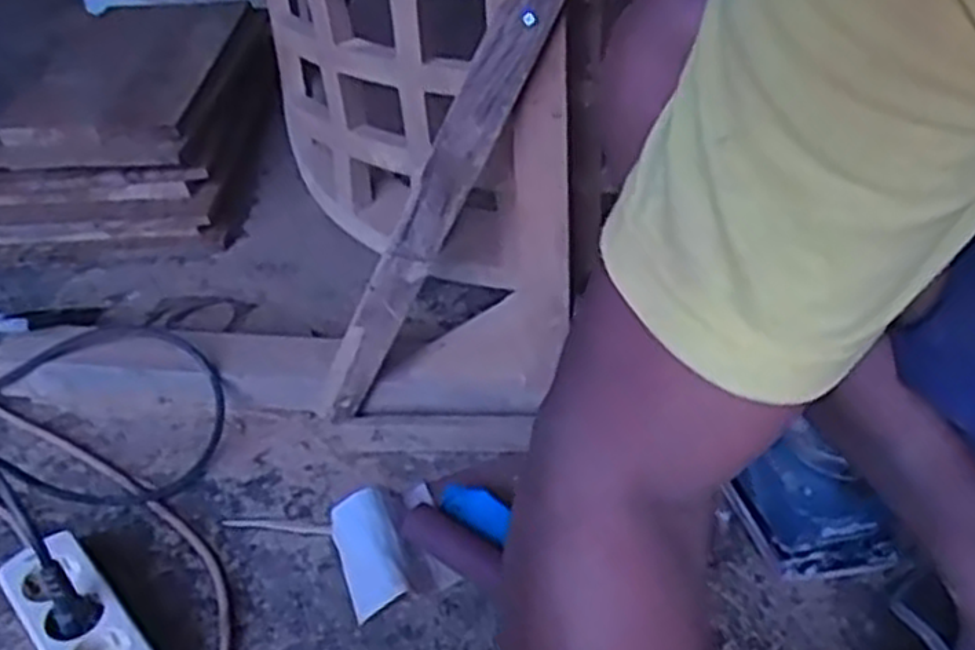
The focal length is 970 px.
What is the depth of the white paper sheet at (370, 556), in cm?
71.6
